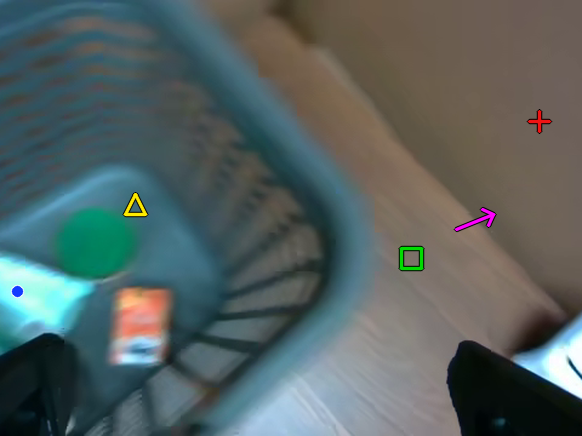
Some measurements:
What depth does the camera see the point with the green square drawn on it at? 59.2cm, roughly.
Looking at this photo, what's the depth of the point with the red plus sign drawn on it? 50.6cm from the camera.
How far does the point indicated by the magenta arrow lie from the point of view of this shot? Estimated at 63.9cm.
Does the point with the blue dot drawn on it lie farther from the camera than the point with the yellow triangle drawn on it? No
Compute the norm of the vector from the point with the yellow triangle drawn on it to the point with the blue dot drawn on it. It's about 15.1cm.
